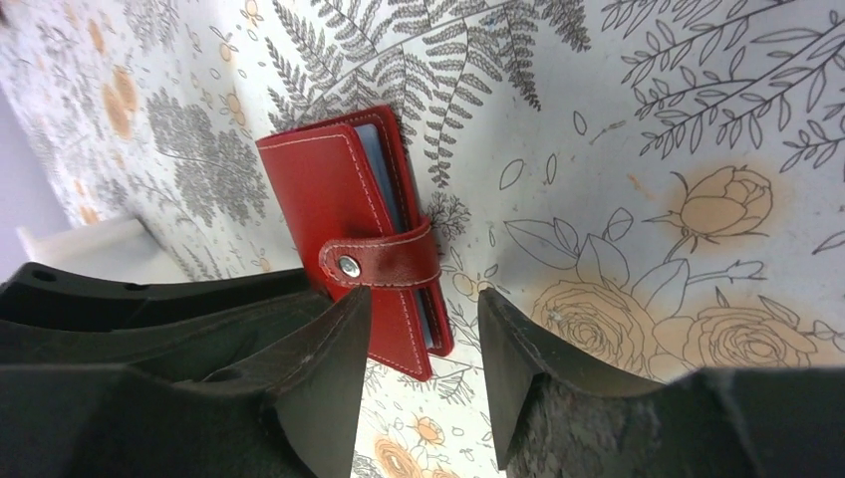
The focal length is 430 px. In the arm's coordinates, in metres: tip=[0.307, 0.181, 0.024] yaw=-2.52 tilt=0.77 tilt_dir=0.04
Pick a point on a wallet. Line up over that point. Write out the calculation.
Wallet: pixel (336, 163)
Where the gripper would land: (448, 279)
Offset right in the image ≈ -0.037 m
Offset up in the image ≈ 0.040 m
Image right, in the arm's axes = (cos(yaw), sin(yaw)) = (cos(-2.52), sin(-2.52)) = (-0.813, -0.582)
Image up, in the arm's axes = (-sin(yaw), cos(yaw)) = (0.582, -0.813)
Move = offset right × image right + offset up × image up = -0.037 × (-0.813, -0.582) + 0.040 × (0.582, -0.813) = (0.053, -0.011) m
Target = tip + move = (0.307, 0.181) + (0.053, -0.011) = (0.360, 0.170) m
Length of the move = √(0.053² + (-0.011)²) = 0.054 m
Lined up already (within 0.02 m)? 0.054 ≥ 0.02, so no
